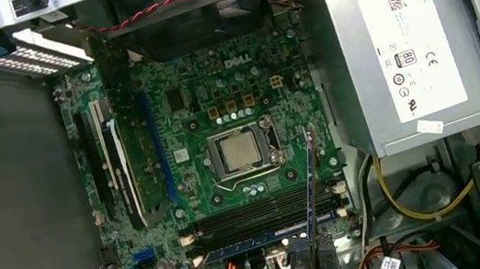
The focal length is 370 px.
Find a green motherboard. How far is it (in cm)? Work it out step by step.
Location: (204, 128)
Endpoints: (84, 182), (325, 117)
Span in the image = √((325 − 84)² + (182 − 117)²) = 250 px
True span ≈ 24.1 cm
Distance from the camera = focal length × true span ÷ span in the image = 370 × 24.1 ÷ 250 = 35.7 cm
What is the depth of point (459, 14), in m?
0.216
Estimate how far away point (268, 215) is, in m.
0.347
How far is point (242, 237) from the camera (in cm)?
34.6
